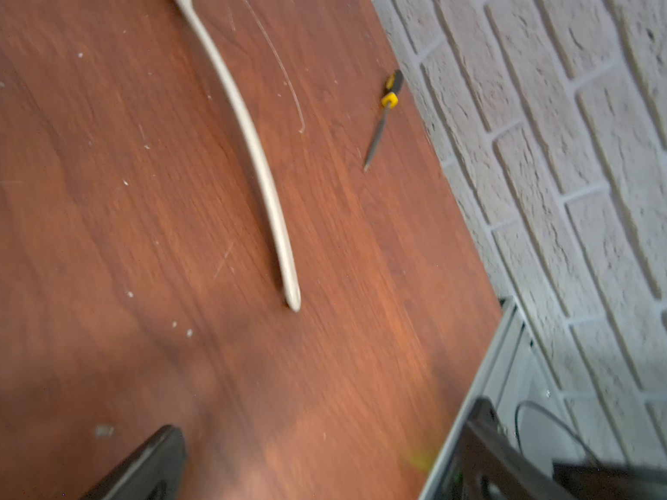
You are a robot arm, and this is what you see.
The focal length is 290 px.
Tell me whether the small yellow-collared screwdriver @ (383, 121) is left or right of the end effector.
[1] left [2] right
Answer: 2
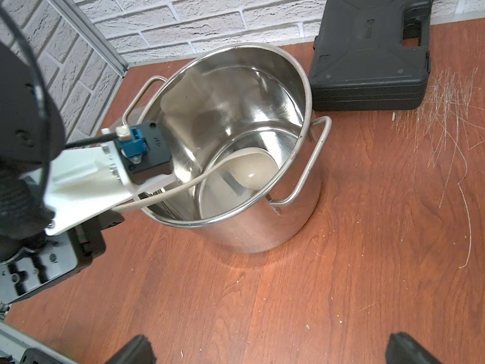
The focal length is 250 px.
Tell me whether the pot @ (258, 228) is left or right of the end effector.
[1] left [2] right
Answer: 1
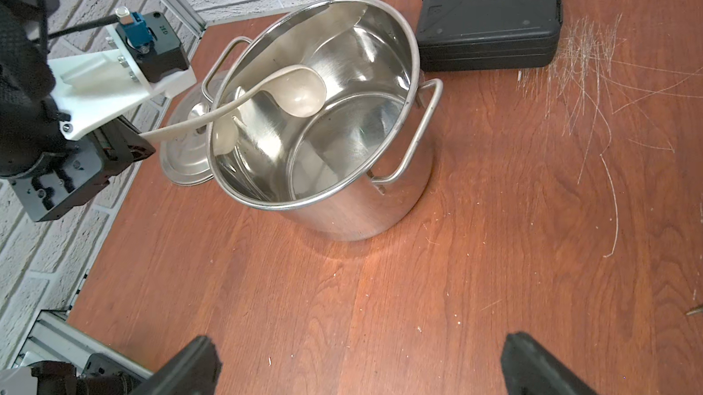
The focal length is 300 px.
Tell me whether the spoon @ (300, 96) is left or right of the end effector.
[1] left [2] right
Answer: 1
